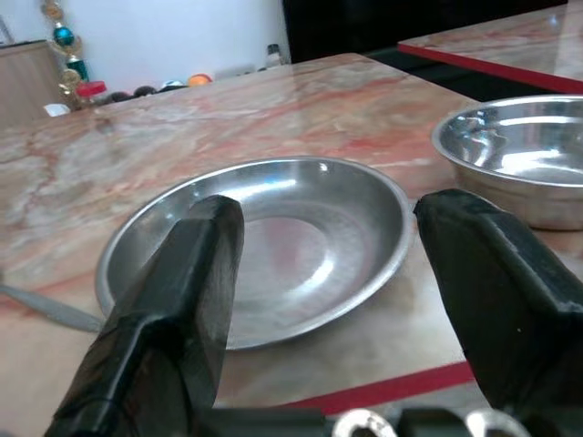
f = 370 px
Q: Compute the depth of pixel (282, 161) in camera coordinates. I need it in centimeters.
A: About 28.3 cm
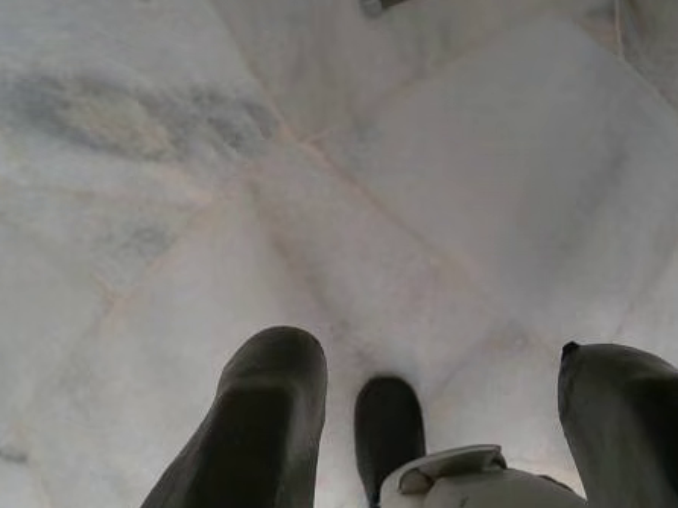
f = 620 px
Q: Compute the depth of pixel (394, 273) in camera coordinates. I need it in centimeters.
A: About 65.4 cm
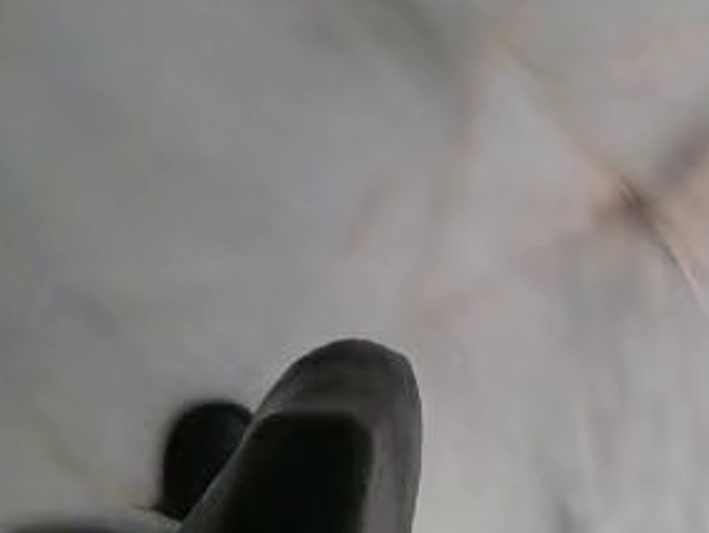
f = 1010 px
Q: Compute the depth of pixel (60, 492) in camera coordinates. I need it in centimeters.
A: About 64.3 cm
